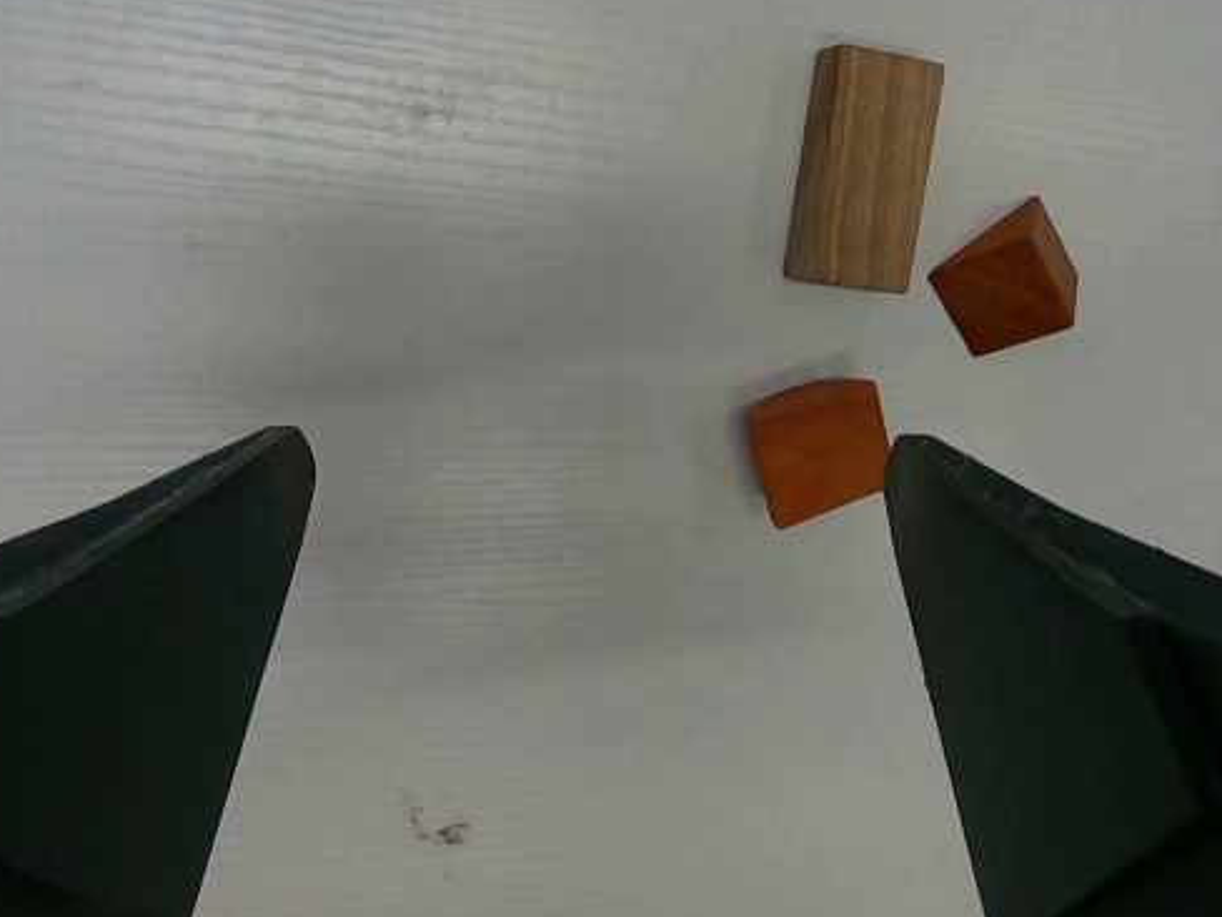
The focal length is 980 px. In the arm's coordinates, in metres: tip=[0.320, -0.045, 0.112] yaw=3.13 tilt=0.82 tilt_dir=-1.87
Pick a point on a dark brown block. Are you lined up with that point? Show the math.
Dark brown block: at (875, 98)
Where the gripper would land if it went straight down: (498, 370)
Gap right in the picture: about 0.090 m
Gap up in the picture: about 0.067 m
Picture right, in the arm's axes = (cos(yaw), sin(yaw)) = (cos(3.13), sin(3.13)) = (-1.000, 0.012)
Picture up, in the arm's axes = (-sin(yaw), cos(yaw)) = (-0.012, -1.000)
Move = gap right * picture right + gap up * picture up = 0.090 * (-1.000, 0.012) + 0.067 * (-0.012, -1.000) = (-0.091, -0.066) m
New position = tip + move = (0.320, -0.045) + (-0.091, -0.066) = (0.229, -0.111) m
Distance to move = sqrt((-0.091)^2 + (-0.066)^2) = 0.112 m
Lined up (within 0.02 m)? 0.112 >= 0.02, so no
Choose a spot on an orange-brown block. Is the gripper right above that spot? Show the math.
Orange-brown block: at (820, 437)
Where the gripper would land if it went straight down: (498, 370)
Gap right in the picture: about 0.077 m
Gap up in the picture: about -0.017 m
Picture right, in the arm's axes = (cos(yaw), sin(yaw)) = (cos(3.13), sin(3.13)) = (-1.000, 0.012)
Picture up, in the arm's axes = (-sin(yaw), cos(yaw)) = (-0.012, -1.000)
Move = gap right * picture right + gap up * picture up = 0.077 * (-1.000, 0.012) + (-0.017) * (-0.012, -1.000) = (-0.077, 0.018) m
New position = tip + move = (0.320, -0.045) + (-0.077, 0.018) = (0.243, -0.027) m
Distance to move = sqrt((-0.077)^2 + 0.018^2) = 0.079 m
Lined up (within 0.02 m)? 0.079 >= 0.02, so no
